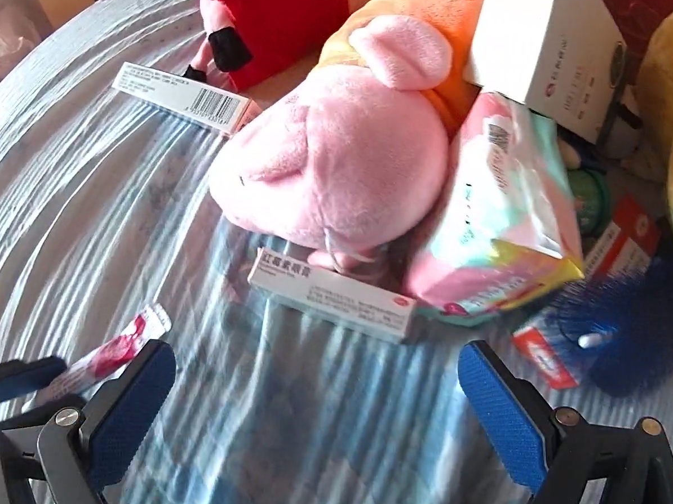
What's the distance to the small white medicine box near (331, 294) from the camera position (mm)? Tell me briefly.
The small white medicine box near (331, 294) has a depth from the camera of 143 mm.
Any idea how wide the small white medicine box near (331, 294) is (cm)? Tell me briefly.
To grasp the small white medicine box near (331, 294), the gripper must open about 1.9 cm.
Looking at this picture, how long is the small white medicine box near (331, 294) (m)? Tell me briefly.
In real life, the small white medicine box near (331, 294) is about 0.071 m long.
